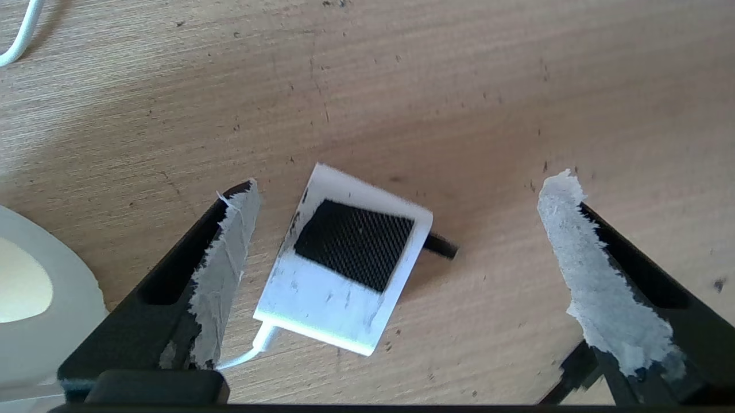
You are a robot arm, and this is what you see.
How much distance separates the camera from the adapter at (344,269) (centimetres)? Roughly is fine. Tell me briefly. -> Maybe 14 centimeters.
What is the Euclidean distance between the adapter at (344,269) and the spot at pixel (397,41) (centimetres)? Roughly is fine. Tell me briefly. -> roughly 10 centimeters
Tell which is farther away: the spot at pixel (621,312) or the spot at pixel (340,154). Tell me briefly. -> Probably the spot at pixel (340,154).
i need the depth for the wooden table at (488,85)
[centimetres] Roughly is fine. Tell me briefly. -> Maybe 16 centimeters.
